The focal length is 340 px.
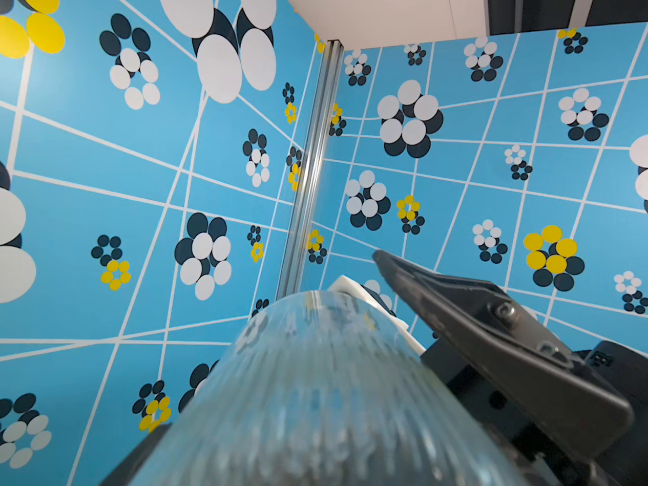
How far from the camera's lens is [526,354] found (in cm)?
9.9

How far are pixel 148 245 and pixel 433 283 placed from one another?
457 millimetres

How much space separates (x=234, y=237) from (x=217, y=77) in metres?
0.249

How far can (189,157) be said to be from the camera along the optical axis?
513mm

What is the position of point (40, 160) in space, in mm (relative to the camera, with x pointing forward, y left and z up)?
(351, 294, 80)

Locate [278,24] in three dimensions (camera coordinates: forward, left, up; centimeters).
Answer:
(62.8, 8.2, 37.0)

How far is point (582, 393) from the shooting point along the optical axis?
9.7 centimetres

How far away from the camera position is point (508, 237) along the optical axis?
60.6 cm

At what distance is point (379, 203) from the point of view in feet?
2.349

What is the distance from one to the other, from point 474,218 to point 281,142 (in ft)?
1.292

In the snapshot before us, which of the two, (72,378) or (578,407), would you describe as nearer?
(578,407)

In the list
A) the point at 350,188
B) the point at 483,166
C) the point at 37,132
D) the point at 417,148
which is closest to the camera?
the point at 37,132

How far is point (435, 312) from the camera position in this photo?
0.336 ft

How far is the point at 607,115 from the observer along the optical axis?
1.803 ft

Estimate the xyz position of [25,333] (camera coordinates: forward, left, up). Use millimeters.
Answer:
(364, 323, -92)

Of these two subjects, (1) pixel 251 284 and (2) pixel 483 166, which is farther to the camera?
(1) pixel 251 284

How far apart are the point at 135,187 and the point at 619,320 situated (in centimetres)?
72.5

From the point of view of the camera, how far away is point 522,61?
610 millimetres

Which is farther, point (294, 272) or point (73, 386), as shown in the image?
point (294, 272)

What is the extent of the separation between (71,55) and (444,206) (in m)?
0.590

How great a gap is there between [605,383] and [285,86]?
0.674 meters

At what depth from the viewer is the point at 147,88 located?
17.26 inches

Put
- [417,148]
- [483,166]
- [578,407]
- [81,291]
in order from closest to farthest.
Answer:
[578,407], [81,291], [483,166], [417,148]
